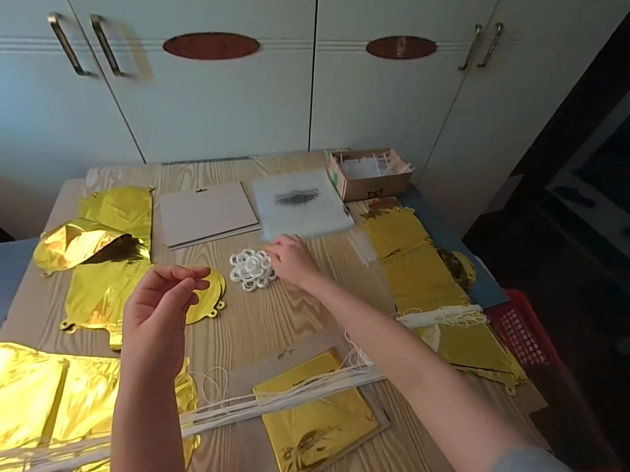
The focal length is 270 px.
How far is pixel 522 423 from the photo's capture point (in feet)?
1.324

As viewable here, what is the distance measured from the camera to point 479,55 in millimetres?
794

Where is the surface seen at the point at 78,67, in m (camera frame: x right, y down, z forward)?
(-0.483, -0.344, 0.553)

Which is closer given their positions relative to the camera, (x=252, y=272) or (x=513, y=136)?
(x=252, y=272)

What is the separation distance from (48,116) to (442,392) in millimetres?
1206

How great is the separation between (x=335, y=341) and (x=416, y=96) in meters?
0.769

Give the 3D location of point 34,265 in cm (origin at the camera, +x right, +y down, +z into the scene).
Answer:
(-53.2, 5.5, 51.3)

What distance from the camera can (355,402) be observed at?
15.56 inches

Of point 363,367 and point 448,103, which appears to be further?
point 448,103

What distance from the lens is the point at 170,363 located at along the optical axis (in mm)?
250

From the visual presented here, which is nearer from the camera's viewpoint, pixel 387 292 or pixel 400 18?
pixel 387 292

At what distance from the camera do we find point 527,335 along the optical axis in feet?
2.847

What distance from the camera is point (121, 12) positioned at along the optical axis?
536 millimetres

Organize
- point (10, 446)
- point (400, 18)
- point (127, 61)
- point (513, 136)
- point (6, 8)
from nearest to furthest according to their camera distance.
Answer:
point (10, 446) → point (127, 61) → point (400, 18) → point (513, 136) → point (6, 8)

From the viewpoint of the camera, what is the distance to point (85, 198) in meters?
0.625

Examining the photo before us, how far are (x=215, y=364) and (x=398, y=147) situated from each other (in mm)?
861

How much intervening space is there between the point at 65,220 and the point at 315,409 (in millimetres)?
643

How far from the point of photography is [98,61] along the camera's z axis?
558mm

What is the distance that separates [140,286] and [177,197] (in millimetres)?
459

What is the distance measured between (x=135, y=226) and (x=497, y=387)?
29.40 inches

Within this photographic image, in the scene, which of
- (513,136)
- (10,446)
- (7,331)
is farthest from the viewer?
(513,136)

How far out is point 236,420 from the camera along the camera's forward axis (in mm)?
375

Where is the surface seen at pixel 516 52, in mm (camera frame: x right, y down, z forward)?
(537, -489, 722)
